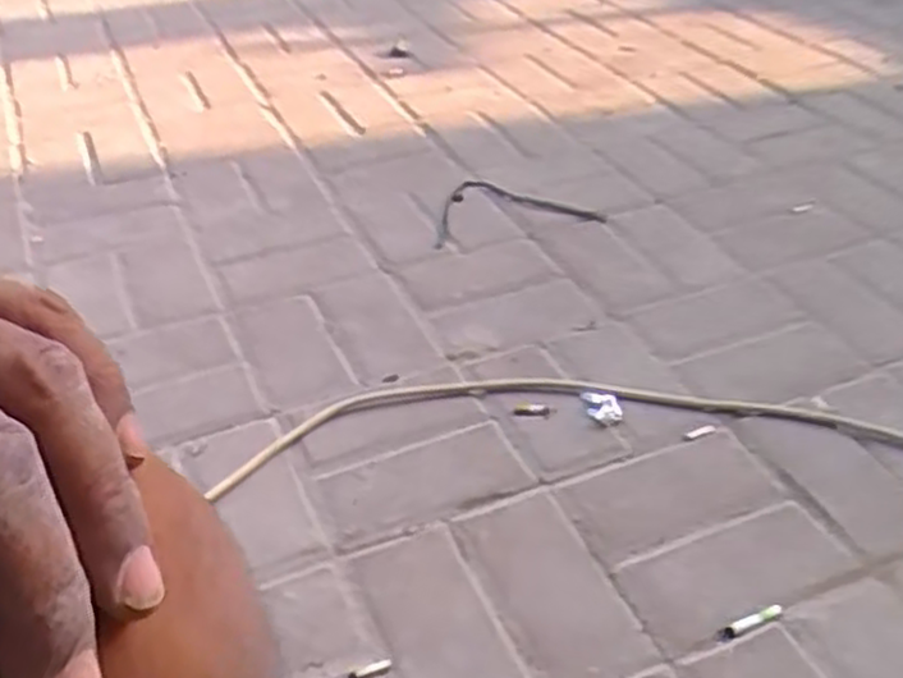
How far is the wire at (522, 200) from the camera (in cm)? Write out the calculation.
Opposite edges: (434, 244), (607, 217)
Actual span: about 25.7 cm
Apparent span = sqrt((607 - 434)^2 + (244 - 217)^2) = 175 px
Focal length: about 940 px
Depth = focal length * actual span / apparent span = 940 * 25.7 / 175 = 138.0 cm
